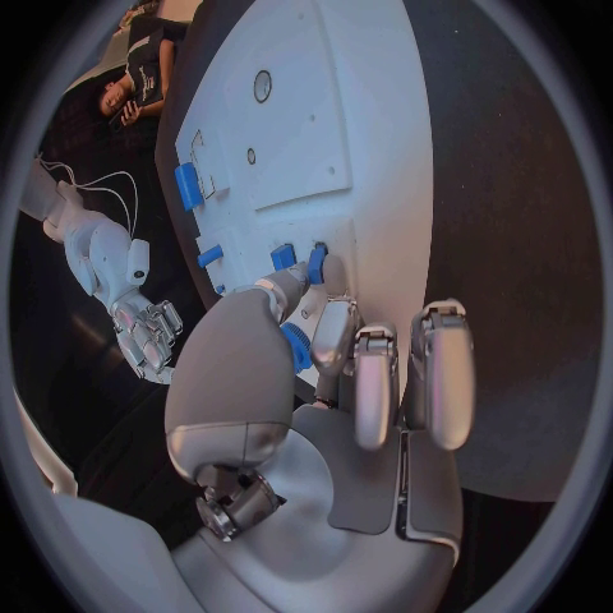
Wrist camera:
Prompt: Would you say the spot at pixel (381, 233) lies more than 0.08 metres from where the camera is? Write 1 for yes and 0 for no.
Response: 1

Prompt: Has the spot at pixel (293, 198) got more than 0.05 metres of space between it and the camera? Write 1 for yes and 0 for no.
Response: 1

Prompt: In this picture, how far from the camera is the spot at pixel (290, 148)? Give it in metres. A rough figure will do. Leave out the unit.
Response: 0.11

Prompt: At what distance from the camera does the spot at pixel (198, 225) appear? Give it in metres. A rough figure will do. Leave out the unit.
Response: 0.28

